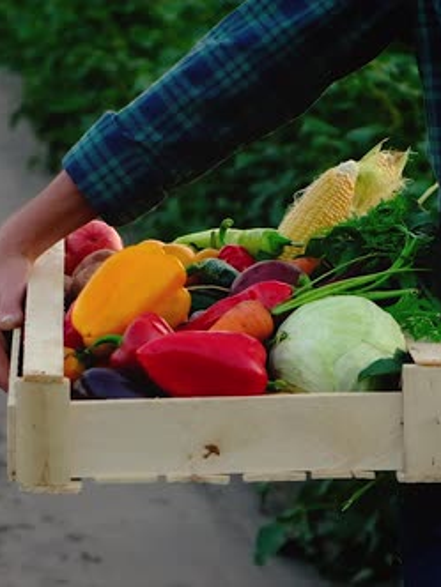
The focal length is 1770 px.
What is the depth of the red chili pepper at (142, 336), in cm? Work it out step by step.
Opposite edges: (112, 367), (162, 317)
True size ~ 8.5 cm
Apparent size = sqrt((162 - 112)**2 + (367 - 317)**2) = 71 px
Depth = focal length * true size / apparent size = 1770 * 8.5 / 71 = 211.9 cm
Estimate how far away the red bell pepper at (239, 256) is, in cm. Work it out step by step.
Opposite edges: (222, 246), (251, 265)
True size ~ 4.9 cm
Apparent size = sqrt((251 - 222)**2 + (265 - 246)**2) = 35 px
Depth = focal length * true size / apparent size = 1770 * 4.9 / 35 = 247.8 cm
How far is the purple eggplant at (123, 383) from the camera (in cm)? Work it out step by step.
Opposite edges: (74, 390), (159, 390)
True size ~ 10.1 cm
Apparent size = 159 - 74 = 85 px
Depth = focal length * true size / apparent size = 1770 * 10.1 / 85 = 210.3 cm
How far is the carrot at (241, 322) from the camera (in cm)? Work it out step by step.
Opposite edges: (216, 320), (272, 332)
True size ~ 7.1 cm
Apparent size = sqrt((272 - 216)**2 + (332 - 320)**2) = 57 px
Depth = focal length * true size / apparent size = 1770 * 7.1 / 57 = 220.5 cm
